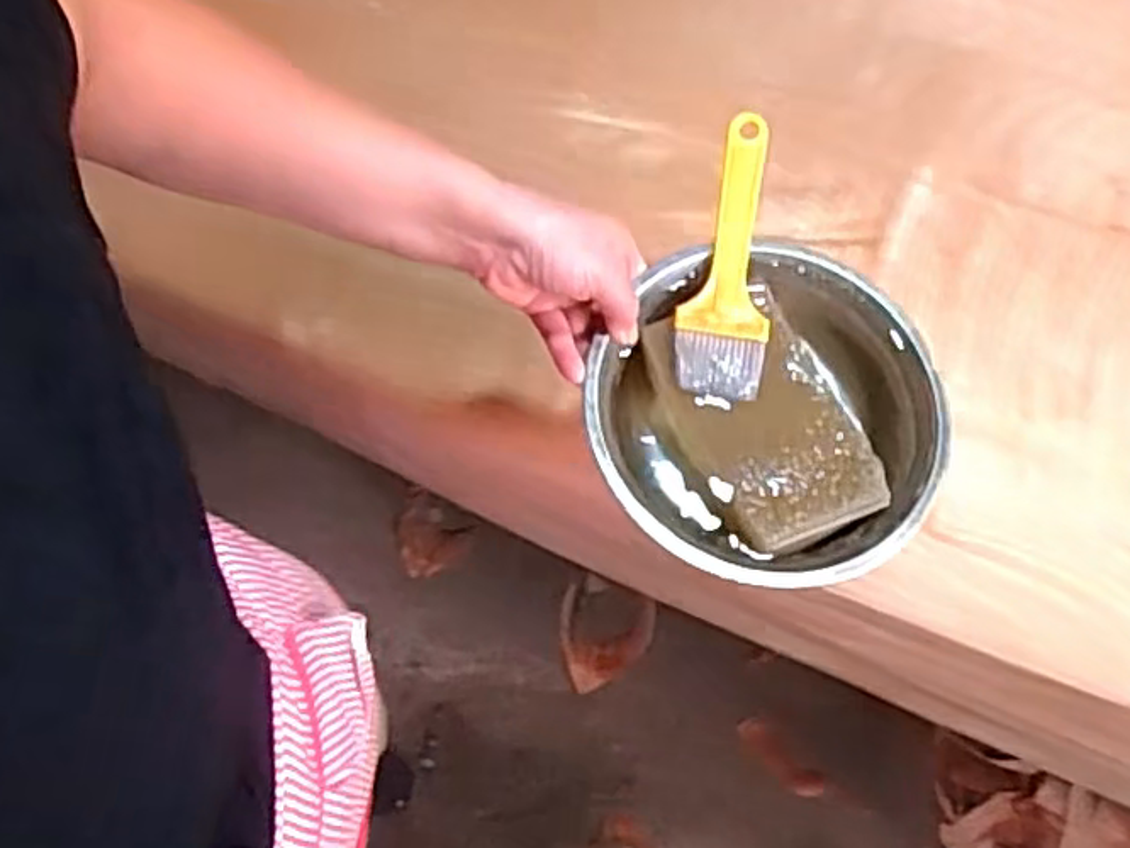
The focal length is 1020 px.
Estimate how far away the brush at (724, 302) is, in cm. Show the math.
Edges: (752, 111), (712, 397)
Actual size across the line of sight ≈ 15.8 cm
Size in pixels = √((752 − 712)² + (397 − 111)²) = 289 px
Depth = focal length × actual size ÷ size in pixels = 1020 × 15.8 ÷ 289 = 55.8 cm
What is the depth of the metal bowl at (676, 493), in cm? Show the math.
Edges: (583, 414), (948, 414)
Actual size across the line of sight ≈ 19.5 cm
Size in pixels = 948 − 583 = 365 px
Depth = focal length × actual size ÷ size in pixels = 1020 × 19.5 ÷ 365 = 54.5 cm
